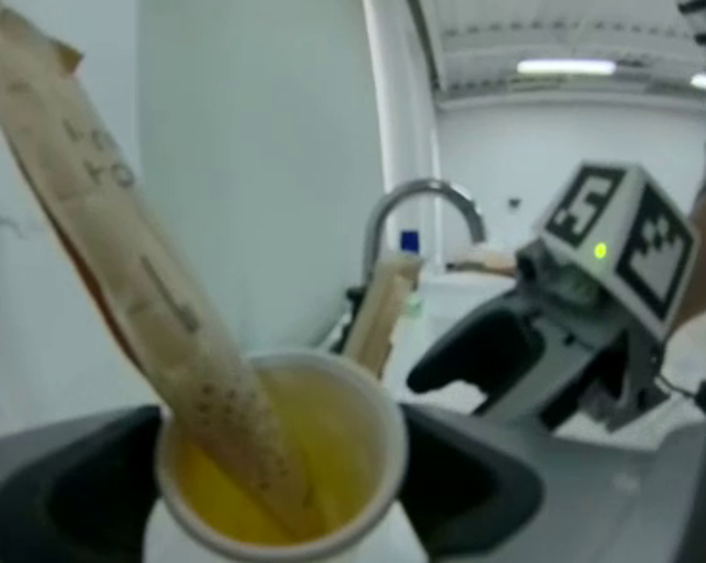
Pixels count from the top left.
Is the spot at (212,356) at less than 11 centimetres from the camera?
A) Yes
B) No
A
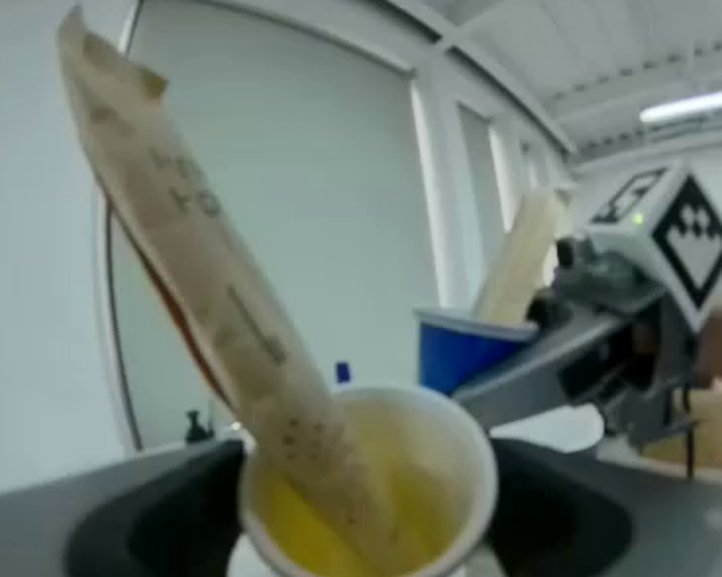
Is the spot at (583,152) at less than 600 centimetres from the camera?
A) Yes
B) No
A
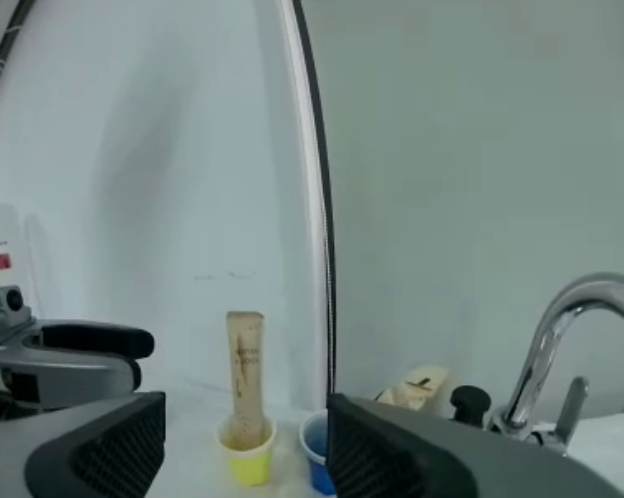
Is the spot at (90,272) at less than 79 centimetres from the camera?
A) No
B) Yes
B
